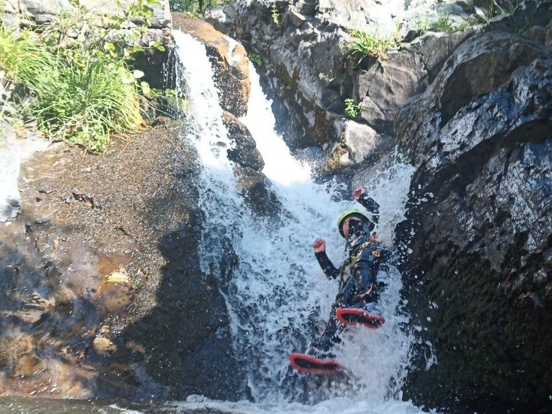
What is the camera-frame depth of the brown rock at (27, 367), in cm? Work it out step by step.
Opposite edges: (13, 368), (46, 365)
Actual size across the line of sight ≈ 27.3 cm
Apparent size = √((46 − 13)² + (368 − 365)²) = 33 px
Focal length ≈ 450 px
Depth = focal length × actual size ÷ apparent size = 450 × 27.3 ÷ 33 = 372.3 cm
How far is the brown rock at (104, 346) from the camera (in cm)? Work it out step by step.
Opposite edges: (93, 346), (116, 346)
Actual size across the line of sight ≈ 20.8 cm
Apparent size = 116 − 93 = 23 px
Depth = focal length × actual size ÷ apparent size = 450 × 20.8 ÷ 23 = 407.0 cm
